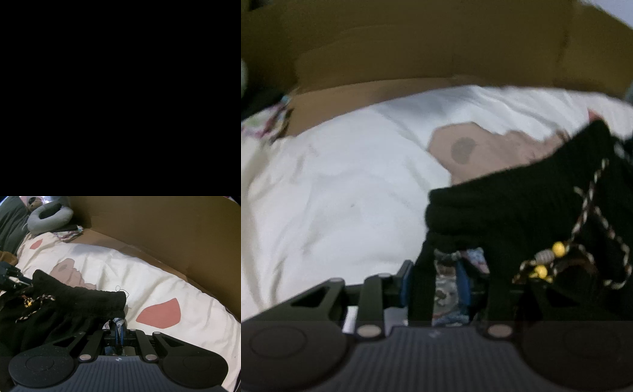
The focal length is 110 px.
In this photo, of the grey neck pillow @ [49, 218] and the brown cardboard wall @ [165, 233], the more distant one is the grey neck pillow.
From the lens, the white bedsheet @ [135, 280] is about 223 millimetres away.
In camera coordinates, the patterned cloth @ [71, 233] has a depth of 437 millimetres.
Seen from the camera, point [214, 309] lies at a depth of 157 millimetres.
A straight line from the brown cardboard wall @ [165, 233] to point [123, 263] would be 129 millimetres long.
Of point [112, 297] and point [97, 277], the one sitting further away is point [97, 277].
